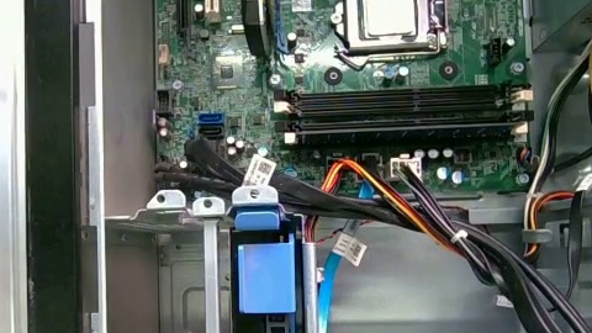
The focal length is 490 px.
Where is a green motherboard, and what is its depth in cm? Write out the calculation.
Location: (210, 72)
Endpoints: (158, 64), (527, 64)
Size in pixels = 527 - 158 = 369 px
Physical size: about 24.4 cm
Depth = focal length * physical size / size in pixels = 490 * 24.4 / 369 = 32.4 cm
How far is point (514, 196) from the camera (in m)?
0.323
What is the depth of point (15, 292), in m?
0.359
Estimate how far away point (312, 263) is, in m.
0.195
